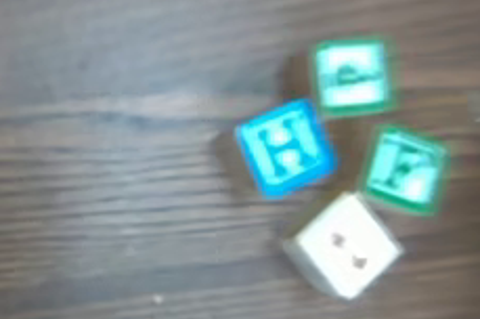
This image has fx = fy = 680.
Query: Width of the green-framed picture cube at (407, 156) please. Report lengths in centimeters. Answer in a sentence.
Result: In reality, the green-framed picture cube at (407, 156) is 3.2 cm wide.
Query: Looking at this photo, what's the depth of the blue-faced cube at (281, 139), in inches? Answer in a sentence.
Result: Measured from the camera, the blue-faced cube at (281, 139) is 10.3 in away.
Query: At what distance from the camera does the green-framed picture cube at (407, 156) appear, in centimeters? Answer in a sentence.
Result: Relative to the camera, the green-framed picture cube at (407, 156) sits at a depth of 26.8 cm.
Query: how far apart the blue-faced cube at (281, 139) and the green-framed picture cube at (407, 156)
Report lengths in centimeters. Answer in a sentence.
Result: A string stretched from the blue-faced cube at (281, 139) to the green-framed picture cube at (407, 156) would measure 5.2 cm.
